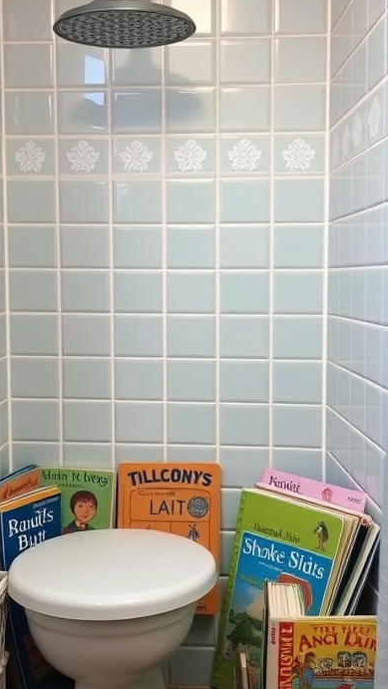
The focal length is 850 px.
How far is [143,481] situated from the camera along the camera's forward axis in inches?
78.9

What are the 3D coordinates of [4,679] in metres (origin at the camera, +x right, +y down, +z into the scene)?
(-0.39, 0.70, 1.72)

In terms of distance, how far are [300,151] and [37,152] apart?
61 cm

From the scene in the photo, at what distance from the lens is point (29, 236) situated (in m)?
2.01

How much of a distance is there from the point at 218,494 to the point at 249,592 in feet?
0.78

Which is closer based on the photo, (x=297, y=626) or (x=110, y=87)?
(x=297, y=626)

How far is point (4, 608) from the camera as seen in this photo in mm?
1720

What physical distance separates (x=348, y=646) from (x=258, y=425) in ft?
2.01

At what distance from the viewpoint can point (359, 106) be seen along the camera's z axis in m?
1.70

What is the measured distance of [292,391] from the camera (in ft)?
6.57

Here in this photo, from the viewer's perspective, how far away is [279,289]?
1.99m

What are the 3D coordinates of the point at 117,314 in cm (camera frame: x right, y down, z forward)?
(-18, -7, 201)

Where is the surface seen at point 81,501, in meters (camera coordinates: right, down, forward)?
(-0.27, 0.37, 2.00)

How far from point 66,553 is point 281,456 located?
587mm

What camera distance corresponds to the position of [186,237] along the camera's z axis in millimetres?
1993

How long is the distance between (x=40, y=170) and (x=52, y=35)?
0.30 meters

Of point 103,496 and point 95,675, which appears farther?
point 103,496

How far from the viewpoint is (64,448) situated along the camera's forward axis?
2.04 meters

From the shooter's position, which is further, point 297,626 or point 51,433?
point 51,433

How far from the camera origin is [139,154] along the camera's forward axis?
1984 mm

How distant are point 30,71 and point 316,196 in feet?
2.38
